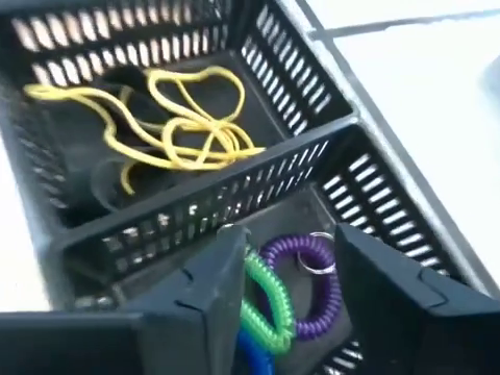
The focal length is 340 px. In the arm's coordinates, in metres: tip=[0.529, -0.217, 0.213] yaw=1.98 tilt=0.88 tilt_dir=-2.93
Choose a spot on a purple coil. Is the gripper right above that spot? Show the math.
Purple coil: at (285, 245)
Spot straight below the gripper: (247, 294)
Error right in the image ≈ 0.021 m
Error up in the image ≈ 0.028 m
Image right, in the arm's axes = (cos(yaw), sin(yaw)) = (cos(1.98), sin(1.98)) = (-0.398, 0.917)
Image up, in the arm's axes = (-sin(yaw), cos(yaw)) = (-0.917, -0.398)
Move = error right × image right + error up × image up = 0.021 × (-0.398, 0.917) + 0.028 × (-0.917, -0.398) = (-0.034, 0.008) m
Target = tip + move = (0.529, -0.217) + (-0.034, 0.008) = (0.495, -0.209) m
Length of the move = √((-0.034)² + 0.008²) = 0.035 m
Lined up (within 0.02 m)? 0.035 ≥ 0.02, so no
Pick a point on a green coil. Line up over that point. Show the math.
Green coil: at (272, 338)
Spot straight below the gripper: (247, 294)
Error right in the image ≈ 0.011 m
Error up in the image ≈ -0.021 m
Image right, in the arm's axes = (cos(yaw), sin(yaw)) = (cos(1.98), sin(1.98)) = (-0.398, 0.917)
Image up, in the arm's axes = (-sin(yaw), cos(yaw)) = (-0.917, -0.398)
Move = error right × image right + error up × image up = 0.011 × (-0.398, 0.917) + (-0.021) × (-0.917, -0.398) = (0.015, 0.018) m
Target = tip + move = (0.529, -0.217) + (0.015, 0.018) = (0.544, -0.199) m
Length of the move = √(0.015² + 0.018²) = 0.023 m
Lined up before the move (within 0.02 m)? 0.023 ≥ 0.02, so no
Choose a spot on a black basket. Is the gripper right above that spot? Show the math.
Black basket: at (22, 48)
Spot straight below the gripper: (247, 294)
Error right in the image ≈ -0.122 m
Error up in the image ≈ 0.099 m
Image right, in the arm's axes = (cos(yaw), sin(yaw)) = (cos(1.98), sin(1.98)) = (-0.398, 0.917)
Image up, in the arm's axes = (-sin(yaw), cos(yaw)) = (-0.917, -0.398)
Move = error right × image right + error up × image up = -0.122 × (-0.398, 0.917) + 0.099 × (-0.917, -0.398) = (-0.042, -0.151) m
Target = tip + move = (0.529, -0.217) + (-0.042, -0.151) = (0.487, -0.368) m
Length of the move = √((-0.042)² + (-0.151)²) = 0.157 m
Lined up (within 0.02 m)? 0.157 ≥ 0.02, so no
